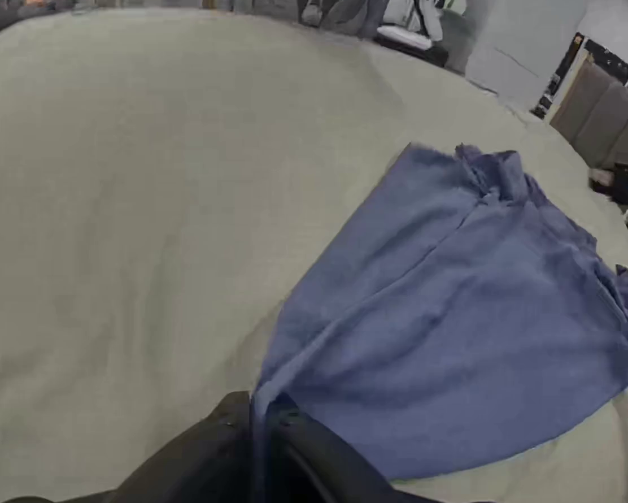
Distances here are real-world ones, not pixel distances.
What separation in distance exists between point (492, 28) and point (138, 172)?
3431mm

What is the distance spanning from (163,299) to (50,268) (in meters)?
0.085

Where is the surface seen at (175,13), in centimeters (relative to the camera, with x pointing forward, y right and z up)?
(64.3, -33.2, 63.9)

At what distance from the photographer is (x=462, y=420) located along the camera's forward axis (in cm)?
17.9

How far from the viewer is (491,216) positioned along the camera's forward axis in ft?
1.048

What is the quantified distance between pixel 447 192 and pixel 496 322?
162 millimetres

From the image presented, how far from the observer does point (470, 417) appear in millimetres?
183

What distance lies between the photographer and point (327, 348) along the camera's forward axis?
17.5 centimetres

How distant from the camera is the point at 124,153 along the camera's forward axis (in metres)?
0.250

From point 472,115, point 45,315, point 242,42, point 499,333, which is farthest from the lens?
point 472,115

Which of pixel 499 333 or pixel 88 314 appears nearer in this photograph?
pixel 88 314

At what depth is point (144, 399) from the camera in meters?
0.140

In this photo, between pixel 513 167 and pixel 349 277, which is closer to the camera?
pixel 349 277

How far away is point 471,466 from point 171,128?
1.268ft

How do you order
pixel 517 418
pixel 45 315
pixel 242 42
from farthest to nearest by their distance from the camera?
pixel 242 42, pixel 517 418, pixel 45 315

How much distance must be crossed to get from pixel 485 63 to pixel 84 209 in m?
3.525

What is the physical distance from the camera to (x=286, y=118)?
36.2 centimetres

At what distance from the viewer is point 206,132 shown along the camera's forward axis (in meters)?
0.302

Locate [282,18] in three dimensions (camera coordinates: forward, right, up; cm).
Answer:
(80.8, -6.5, 70.2)

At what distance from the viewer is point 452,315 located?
8.91 inches

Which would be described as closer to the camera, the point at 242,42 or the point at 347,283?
the point at 347,283

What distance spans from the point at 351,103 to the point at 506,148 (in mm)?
373

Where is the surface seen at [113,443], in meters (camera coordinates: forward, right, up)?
(0.119, -0.096, -0.097)
